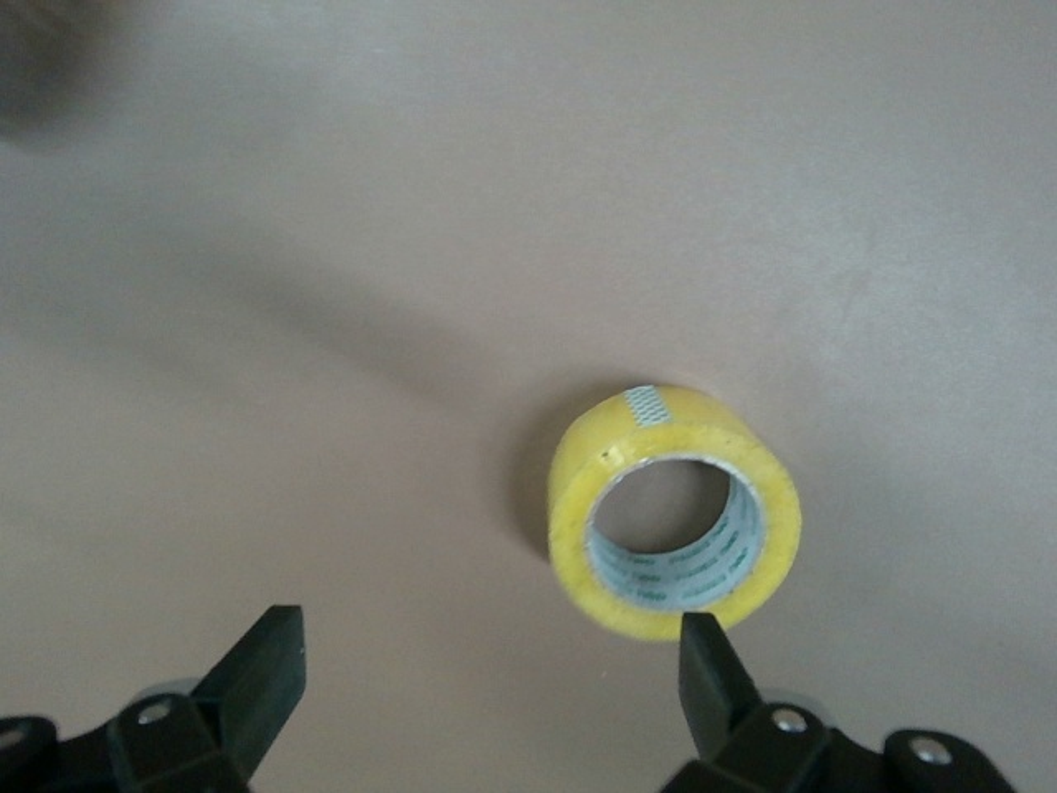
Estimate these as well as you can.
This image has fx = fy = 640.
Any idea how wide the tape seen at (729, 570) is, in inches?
4.3 in.
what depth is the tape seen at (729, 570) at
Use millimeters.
297 mm.
